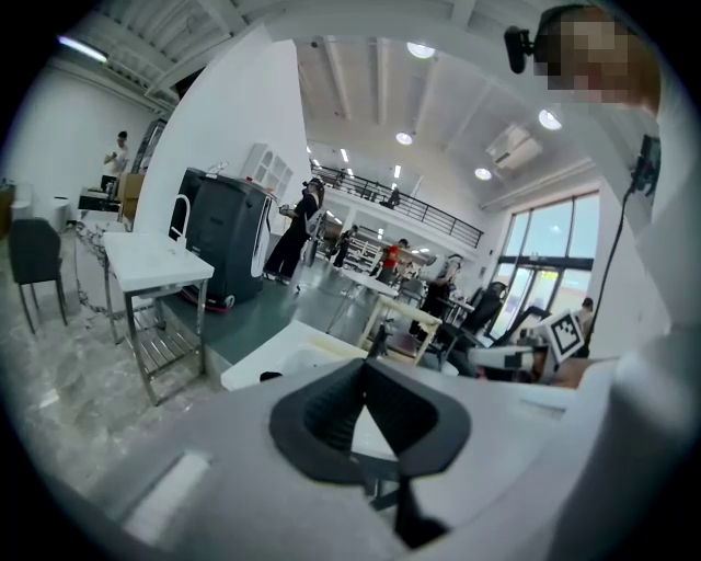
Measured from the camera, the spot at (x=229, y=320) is 1.10 meters away.
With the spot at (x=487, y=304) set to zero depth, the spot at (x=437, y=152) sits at 3.31 meters.
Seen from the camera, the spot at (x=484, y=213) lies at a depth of 5.24 meters.
